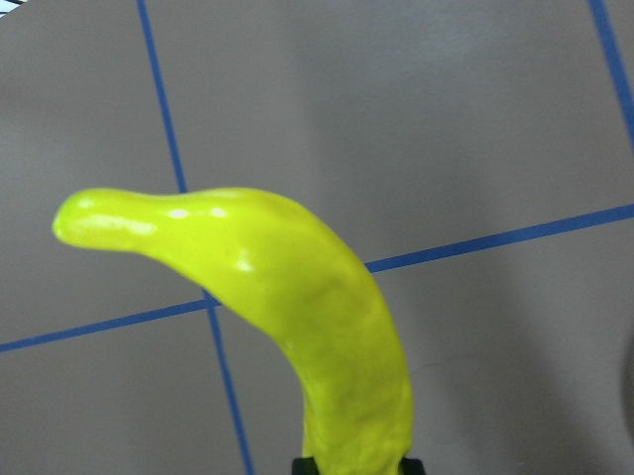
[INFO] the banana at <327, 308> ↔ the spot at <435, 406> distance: 0.32 meters
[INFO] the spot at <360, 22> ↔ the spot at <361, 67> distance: 0.04 meters
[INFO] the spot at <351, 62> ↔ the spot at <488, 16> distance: 0.12 meters
